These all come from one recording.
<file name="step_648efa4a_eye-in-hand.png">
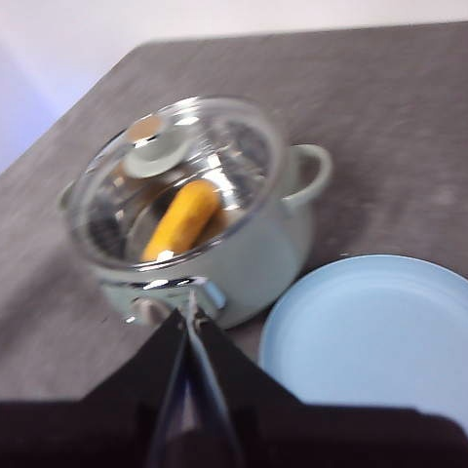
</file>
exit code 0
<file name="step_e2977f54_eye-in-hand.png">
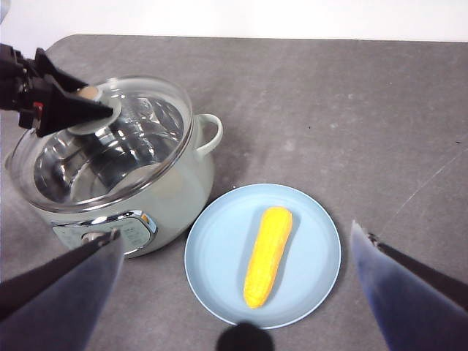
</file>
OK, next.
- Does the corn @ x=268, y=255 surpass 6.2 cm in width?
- Nope.
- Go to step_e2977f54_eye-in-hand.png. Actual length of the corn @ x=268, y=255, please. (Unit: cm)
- Around 13.1 cm long.
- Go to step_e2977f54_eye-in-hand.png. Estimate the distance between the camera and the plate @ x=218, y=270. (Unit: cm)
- About 43.1 cm.
